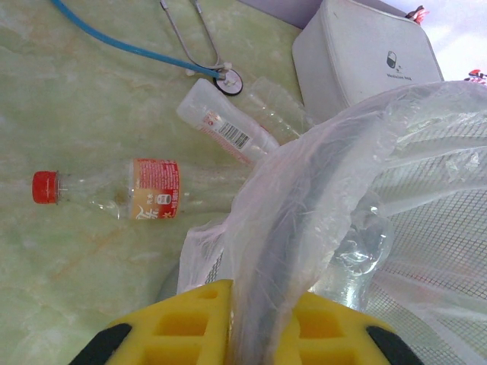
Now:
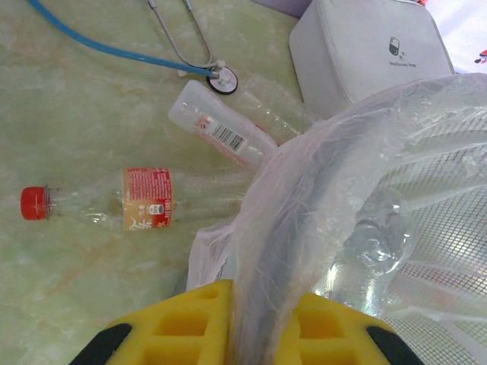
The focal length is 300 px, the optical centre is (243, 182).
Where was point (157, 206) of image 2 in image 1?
[165, 196]
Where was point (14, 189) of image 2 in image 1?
[23, 174]
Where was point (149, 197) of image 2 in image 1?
[158, 187]
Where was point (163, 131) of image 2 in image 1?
[170, 126]
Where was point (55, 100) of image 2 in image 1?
[66, 90]
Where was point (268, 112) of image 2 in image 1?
[272, 114]
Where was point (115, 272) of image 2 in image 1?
[118, 260]
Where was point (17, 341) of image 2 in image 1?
[19, 323]
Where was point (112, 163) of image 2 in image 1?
[120, 154]
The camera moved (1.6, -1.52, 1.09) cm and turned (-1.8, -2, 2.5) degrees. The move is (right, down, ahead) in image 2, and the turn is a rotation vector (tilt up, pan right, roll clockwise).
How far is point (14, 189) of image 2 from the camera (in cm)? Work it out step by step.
In image 1: (23, 174)
Lens distortion: small
Without the rotation = (23, 174) rotated by (1.8, 2, -2.5) degrees = (38, 174)
Shift in x = 38 - 14 = 24 px
Pixels from centre = 38 - 243 = -205 px
Depth = (focal length * move right - pixels from centre * move ahead) / shift = (300 * 1.6 - (-205) * 1.09) / 24 = (480 - (-223.45)) / 24 = 703.45 / 24 = 29.3 cm
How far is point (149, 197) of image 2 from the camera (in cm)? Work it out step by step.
In image 1: (158, 187)
Lens distortion: small
Without the rotation = (158, 187) rotated by (1.8, 2, -2.5) degrees = (169, 181)
Shift in x = 169 - 149 = 20 px
Pixels from centre = 169 - 243 = -74 px
Depth = (focal length * move right - pixels from centre * move ahead) / shift = (300 * 1.6 - (-74) * 1.09) / 20 = (480 - (-80.66)) / 20 = 560.66 / 20 = 28.0 cm
